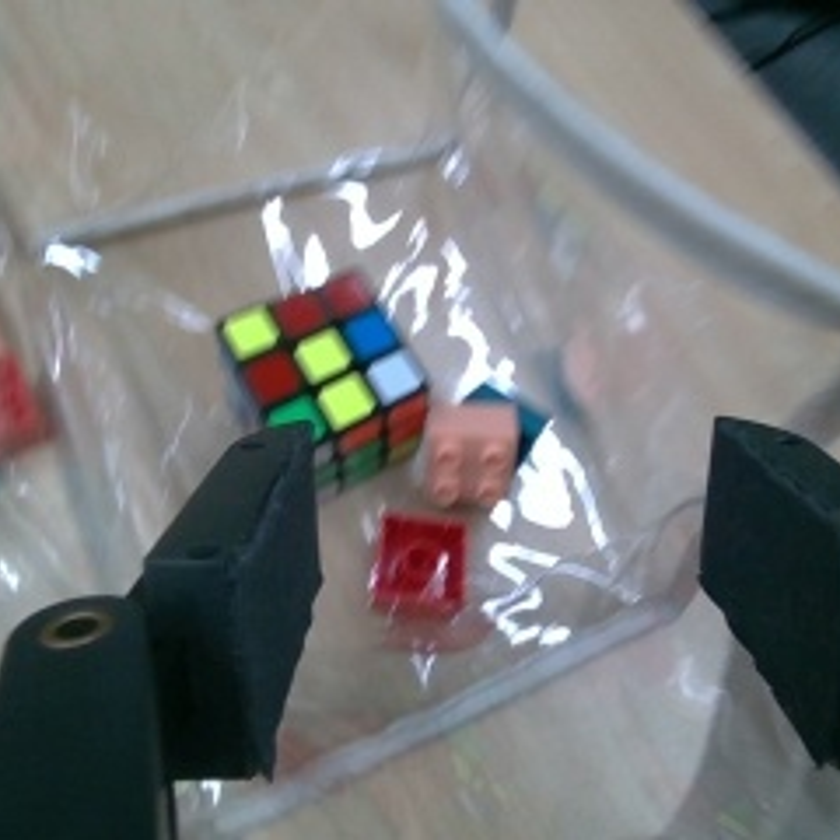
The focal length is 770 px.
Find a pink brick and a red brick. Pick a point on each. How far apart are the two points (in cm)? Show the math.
Pink brick: at (474, 456), depth ≈ 28.1 cm
Red brick: at (418, 565), depth ≈ 27.4 cm
Difference in the image plane ≈ 4.4 cm
Depth difference = 28.1 − 27.4 = 0.7 cm
Total distance = √(difference in the image plane² + depth difference²) = √(4.4² + 0.7²) = 4.5 cm
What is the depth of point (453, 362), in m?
0.330
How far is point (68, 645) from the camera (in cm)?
6.3
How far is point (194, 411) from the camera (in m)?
0.303
